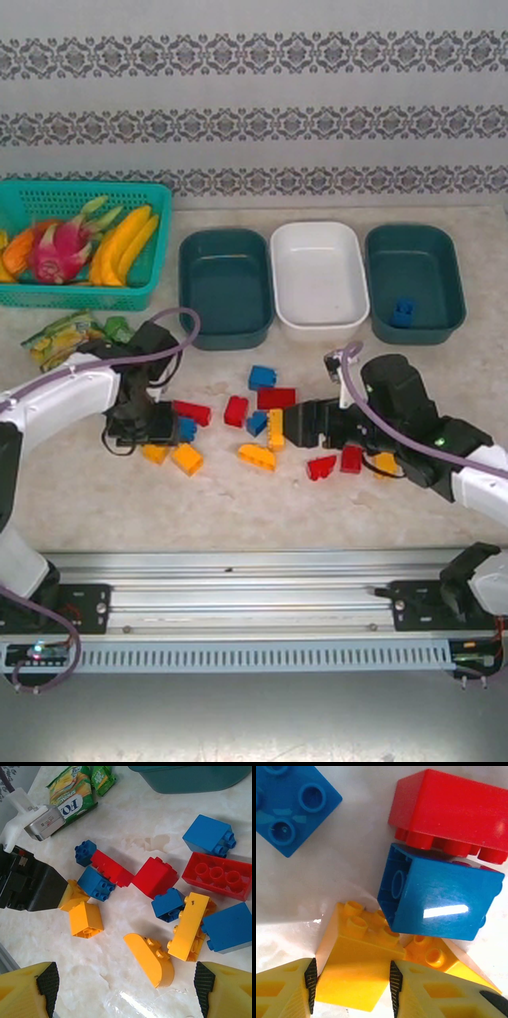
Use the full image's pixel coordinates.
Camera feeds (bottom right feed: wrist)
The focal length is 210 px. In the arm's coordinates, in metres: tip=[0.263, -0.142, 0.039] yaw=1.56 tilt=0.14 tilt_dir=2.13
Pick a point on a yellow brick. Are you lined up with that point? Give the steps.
Yellow brick: at (350, 966)
Spot straight below the gripper: (353, 969)
Error right in the image ≈ -0.001 m
Error up in the image ≈ 0.004 m
Image right, in the arm's axes = (cos(yaw), sin(yaw)) = (cos(1.56), sin(1.56)) = (0.011, 1.000)
Image up, in the arm's axes = (-sin(yaw), cos(yaw)) = (-1.000, 0.011)
Move = error right · image right + error up · image up = -0.001 · (0.011, 1.000) + 0.004 · (-1.000, 0.011) = (-0.004, -0.001) m
Target = tip + move = (0.263, -0.142) + (-0.004, -0.001) = (0.259, -0.143) m
Distance to move = √((-0.004)² + (-0.001)²) = 0.004 m
Lined up (within 0.02 m)? 0.004 < 0.02, so yes
